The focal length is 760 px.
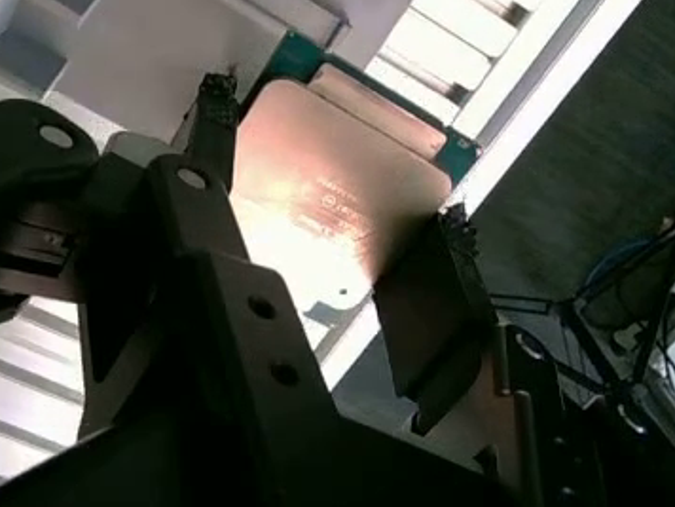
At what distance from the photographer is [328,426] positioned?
0.248 feet

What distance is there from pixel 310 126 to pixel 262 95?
10mm

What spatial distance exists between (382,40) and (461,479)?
248mm

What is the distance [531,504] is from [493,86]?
274 millimetres

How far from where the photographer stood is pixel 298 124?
5.43 inches

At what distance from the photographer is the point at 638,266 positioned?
4.381 feet

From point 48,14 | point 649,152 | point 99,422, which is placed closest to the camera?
point 99,422

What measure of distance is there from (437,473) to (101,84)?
0.264 meters

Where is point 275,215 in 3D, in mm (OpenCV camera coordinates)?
(-12, -7, 148)

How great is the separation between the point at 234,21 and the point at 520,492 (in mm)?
253

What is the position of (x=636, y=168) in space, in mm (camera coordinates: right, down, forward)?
(506, -146, 1327)

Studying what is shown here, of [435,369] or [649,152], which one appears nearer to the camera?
[435,369]

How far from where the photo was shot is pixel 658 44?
1210 millimetres

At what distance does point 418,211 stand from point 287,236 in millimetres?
26

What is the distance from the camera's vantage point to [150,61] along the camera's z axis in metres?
0.305

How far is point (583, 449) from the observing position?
99 millimetres

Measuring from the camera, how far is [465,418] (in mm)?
115

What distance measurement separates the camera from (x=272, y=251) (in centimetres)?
15.2

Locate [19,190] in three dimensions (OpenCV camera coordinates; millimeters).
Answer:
(-40, -8, 92)

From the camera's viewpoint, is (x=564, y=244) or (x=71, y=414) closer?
(x=71, y=414)

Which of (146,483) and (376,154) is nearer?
(146,483)

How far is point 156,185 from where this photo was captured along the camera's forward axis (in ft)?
0.336

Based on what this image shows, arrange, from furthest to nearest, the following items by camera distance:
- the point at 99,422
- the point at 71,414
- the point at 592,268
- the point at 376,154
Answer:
the point at 592,268 > the point at 71,414 > the point at 376,154 > the point at 99,422
